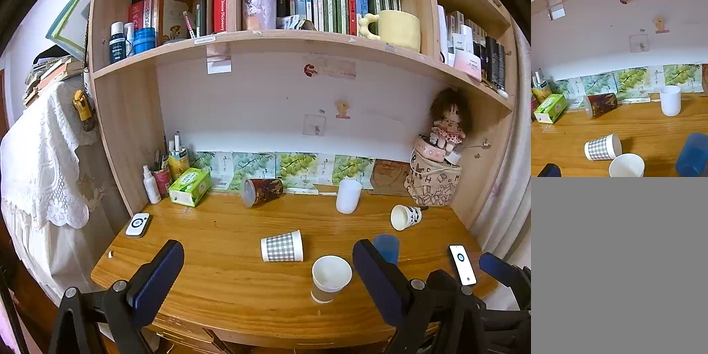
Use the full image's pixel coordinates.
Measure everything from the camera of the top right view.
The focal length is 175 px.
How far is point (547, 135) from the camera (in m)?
0.603
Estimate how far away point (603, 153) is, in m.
0.429
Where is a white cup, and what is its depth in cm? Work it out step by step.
Position in the image: (670, 100)
Edge pixels: (669, 85), (671, 116)
Apparent size = √((671 - 669)² + (116 - 85)²) = 31 px
Physical size ≈ 10.2 cm
Depth = focal length × physical size / apparent size = 175 × 10.2 / 31 = 57.6 cm
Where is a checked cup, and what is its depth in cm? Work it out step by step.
Position in the image: (602, 146)
Edge pixels: (585, 156), (621, 143)
Apparent size = √((621 - 585)² + (156 - 143)²) = 38 px
Physical size ≈ 10.2 cm
Depth = focal length × physical size / apparent size = 175 × 10.2 / 38 = 47.0 cm
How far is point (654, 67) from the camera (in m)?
0.674
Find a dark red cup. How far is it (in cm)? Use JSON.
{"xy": [602, 105], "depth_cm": 61.4}
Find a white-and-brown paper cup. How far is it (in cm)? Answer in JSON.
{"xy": [628, 173], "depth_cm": 34.9}
